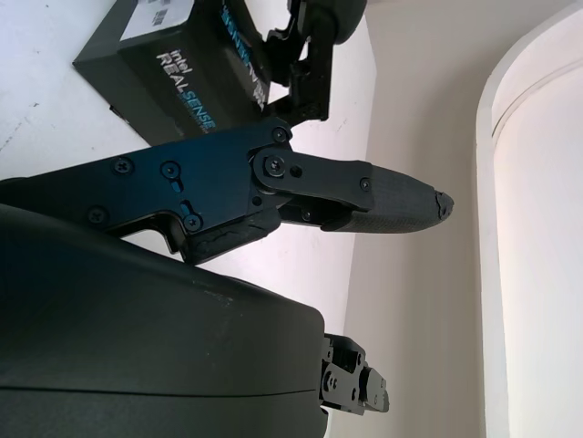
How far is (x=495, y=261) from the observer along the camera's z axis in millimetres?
671

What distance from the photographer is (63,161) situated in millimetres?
187

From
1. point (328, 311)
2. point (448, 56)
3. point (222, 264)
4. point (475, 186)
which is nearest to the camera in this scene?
point (222, 264)

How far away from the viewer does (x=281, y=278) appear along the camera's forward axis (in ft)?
1.465

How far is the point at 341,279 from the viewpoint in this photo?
0.697 metres

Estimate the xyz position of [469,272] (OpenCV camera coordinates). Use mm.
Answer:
(376, 115, 786)

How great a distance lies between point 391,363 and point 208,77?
0.726 metres

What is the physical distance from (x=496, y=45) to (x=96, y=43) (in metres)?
1.041

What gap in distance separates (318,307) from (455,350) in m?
0.356

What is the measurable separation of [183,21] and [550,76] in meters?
1.024

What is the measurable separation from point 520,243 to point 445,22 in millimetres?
657

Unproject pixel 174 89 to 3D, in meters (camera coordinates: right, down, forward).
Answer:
(-0.067, -0.070, 0.192)

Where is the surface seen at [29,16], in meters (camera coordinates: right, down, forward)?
(-0.131, -0.098, 0.173)

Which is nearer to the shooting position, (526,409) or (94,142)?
(94,142)

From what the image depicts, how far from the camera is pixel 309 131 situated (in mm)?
520

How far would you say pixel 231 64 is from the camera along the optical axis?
20.8 cm

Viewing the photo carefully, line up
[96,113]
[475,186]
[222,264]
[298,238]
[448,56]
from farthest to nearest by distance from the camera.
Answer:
[448,56] → [475,186] → [298,238] → [222,264] → [96,113]

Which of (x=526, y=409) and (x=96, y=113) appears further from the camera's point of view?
(x=526, y=409)

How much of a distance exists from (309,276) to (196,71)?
0.396 metres

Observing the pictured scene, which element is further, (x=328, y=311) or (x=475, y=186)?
(x=475, y=186)

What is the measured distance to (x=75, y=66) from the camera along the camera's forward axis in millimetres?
188

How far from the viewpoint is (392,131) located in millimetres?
970

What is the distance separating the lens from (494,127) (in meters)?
0.894
